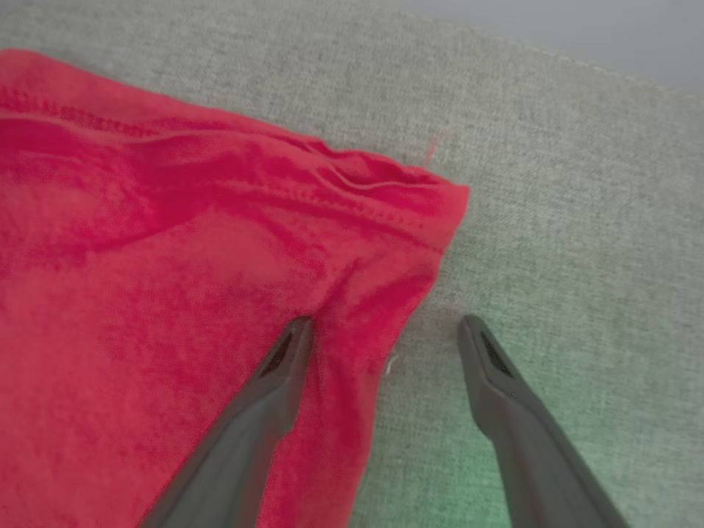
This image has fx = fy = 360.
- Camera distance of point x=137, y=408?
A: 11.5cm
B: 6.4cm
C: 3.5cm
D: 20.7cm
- A
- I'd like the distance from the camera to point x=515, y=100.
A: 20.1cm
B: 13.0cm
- B
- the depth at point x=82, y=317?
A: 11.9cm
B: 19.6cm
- A
